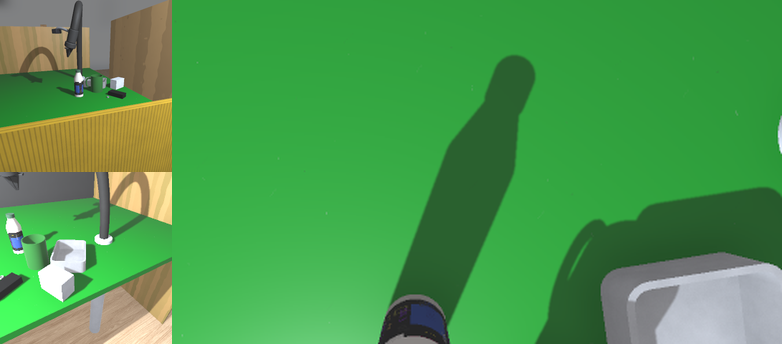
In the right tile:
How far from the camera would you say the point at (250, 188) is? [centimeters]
34.5 cm

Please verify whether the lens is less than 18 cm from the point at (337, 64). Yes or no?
no

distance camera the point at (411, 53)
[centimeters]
36.5 cm

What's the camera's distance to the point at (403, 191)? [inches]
14.3 in

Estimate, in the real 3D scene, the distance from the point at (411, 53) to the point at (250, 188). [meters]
0.179 m

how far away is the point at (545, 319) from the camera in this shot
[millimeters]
379 mm

